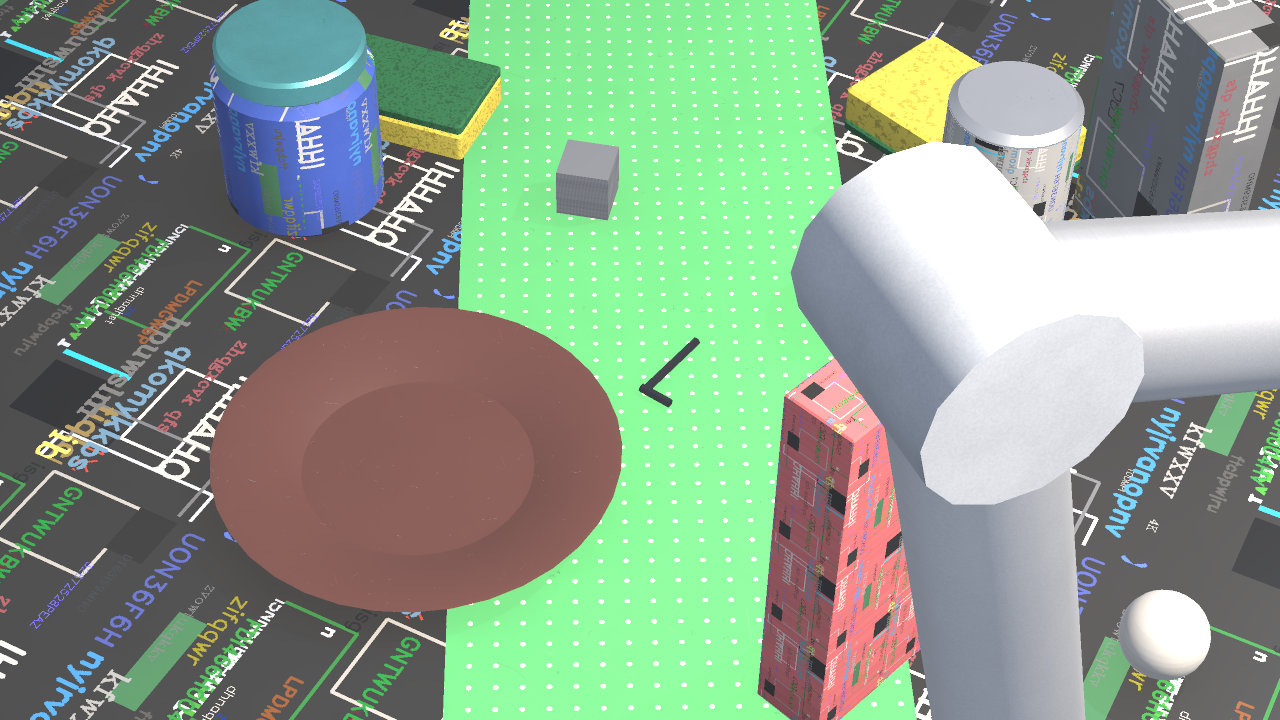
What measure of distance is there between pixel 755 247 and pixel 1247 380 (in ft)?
2.005

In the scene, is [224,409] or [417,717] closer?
[417,717]

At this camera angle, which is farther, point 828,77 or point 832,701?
point 828,77

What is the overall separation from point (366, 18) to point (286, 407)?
0.327 m

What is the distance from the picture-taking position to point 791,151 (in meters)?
1.263

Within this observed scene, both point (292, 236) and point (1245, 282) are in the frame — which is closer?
point (1245, 282)

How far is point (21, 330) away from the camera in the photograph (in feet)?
3.788

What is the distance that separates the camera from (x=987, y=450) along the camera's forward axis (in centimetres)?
56.8

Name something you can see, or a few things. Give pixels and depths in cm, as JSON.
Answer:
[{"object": "sponge", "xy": [432, 96], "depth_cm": 125.2}, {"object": "jar", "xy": [297, 116], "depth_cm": 114.4}]

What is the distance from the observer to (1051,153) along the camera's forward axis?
109.2 cm

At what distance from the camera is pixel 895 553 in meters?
0.938

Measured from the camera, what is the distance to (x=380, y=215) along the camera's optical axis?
1220mm

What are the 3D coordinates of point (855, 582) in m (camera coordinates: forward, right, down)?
(0.922, 0.087, 0.090)

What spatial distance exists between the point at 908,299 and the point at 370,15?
0.837 meters

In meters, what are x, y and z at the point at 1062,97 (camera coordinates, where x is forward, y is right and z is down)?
(1.107, 0.206, -0.128)

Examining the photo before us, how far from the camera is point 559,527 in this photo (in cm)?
105.1

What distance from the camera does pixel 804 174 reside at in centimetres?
124.9

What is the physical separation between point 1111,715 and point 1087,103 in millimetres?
429
